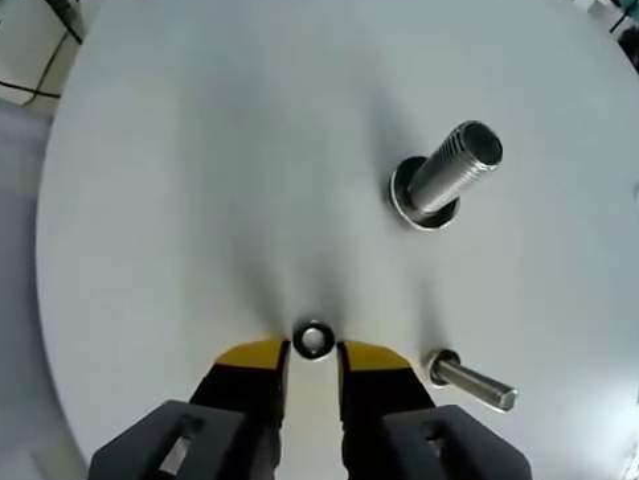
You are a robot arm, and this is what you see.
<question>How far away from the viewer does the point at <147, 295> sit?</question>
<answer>Approx. 4.9in</answer>
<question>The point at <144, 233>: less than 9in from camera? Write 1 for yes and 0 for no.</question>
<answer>1</answer>
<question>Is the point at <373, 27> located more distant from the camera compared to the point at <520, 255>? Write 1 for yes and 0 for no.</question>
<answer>1</answer>
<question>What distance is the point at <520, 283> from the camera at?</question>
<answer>Approx. 5.3in</answer>
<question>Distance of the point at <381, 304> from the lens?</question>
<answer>Approx. 5.2in</answer>
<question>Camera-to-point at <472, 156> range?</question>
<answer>Approx. 2.9in</answer>
